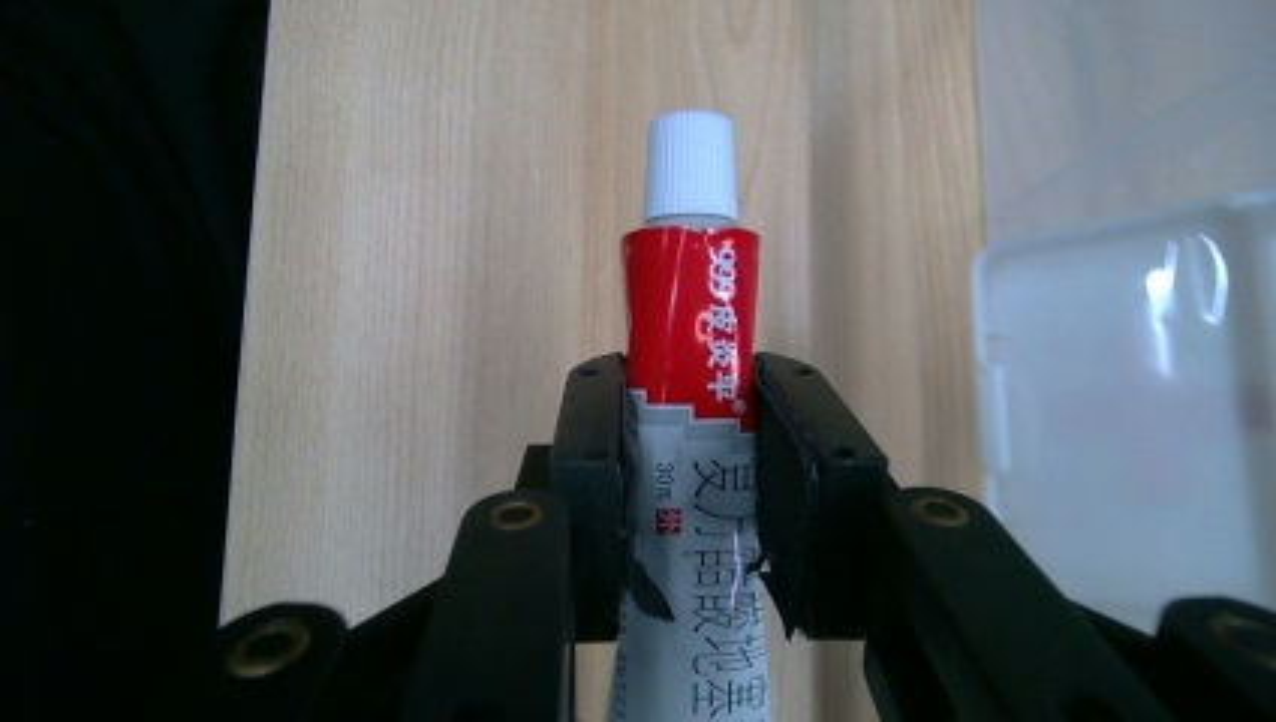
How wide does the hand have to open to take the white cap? 12 mm
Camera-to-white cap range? 93 mm
